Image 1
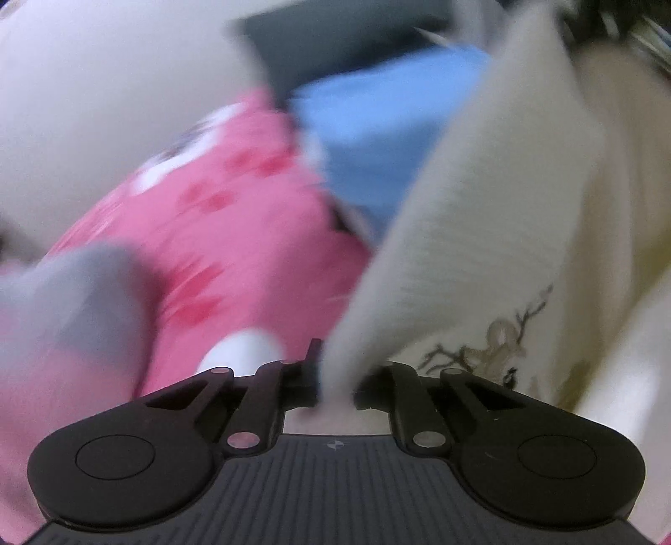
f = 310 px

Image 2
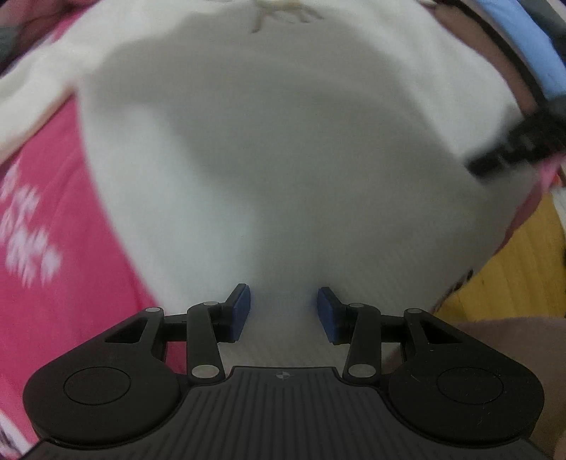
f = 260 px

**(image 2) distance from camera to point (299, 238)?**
7.1 in

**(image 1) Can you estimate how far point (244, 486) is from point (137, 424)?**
1.3 in

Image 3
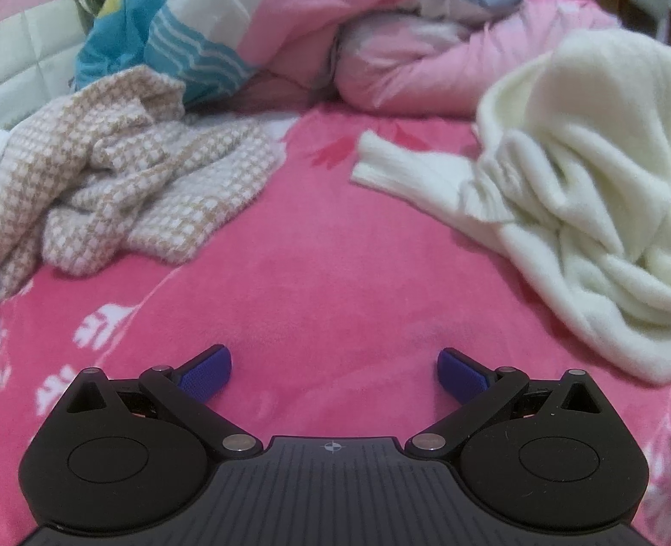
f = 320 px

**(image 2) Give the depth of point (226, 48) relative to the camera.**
8.9 in

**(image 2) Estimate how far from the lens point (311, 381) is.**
2.5 in

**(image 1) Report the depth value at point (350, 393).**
4.1 in

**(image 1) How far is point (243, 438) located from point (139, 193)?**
28.0 in

